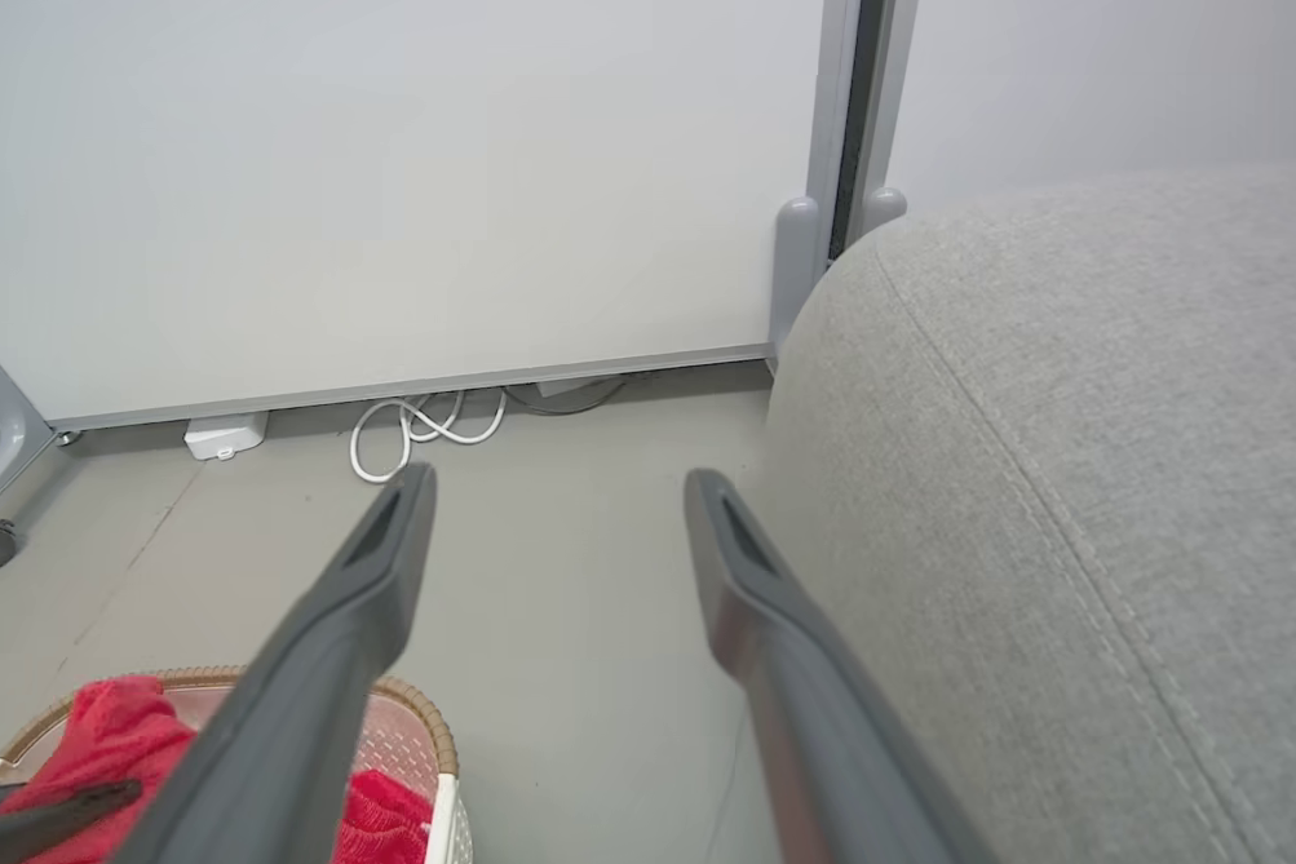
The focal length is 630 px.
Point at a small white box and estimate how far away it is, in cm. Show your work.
Position in the image: (222, 435)
Opposite edges: (185, 442), (263, 433)
Apparent span = sqrt((263 - 185)^2 + (442 - 433)^2) = 79 px
True span ≈ 9.9 cm
Distance from the camera = focal length * true span / apparent span = 630 * 9.9 / 79 = 78.9 cm
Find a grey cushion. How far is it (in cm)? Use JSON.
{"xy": [1078, 487], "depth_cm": 17.8}
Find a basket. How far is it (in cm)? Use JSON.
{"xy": [406, 743], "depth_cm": 38.8}
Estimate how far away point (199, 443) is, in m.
0.808
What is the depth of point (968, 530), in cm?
20.0
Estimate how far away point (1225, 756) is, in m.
0.124
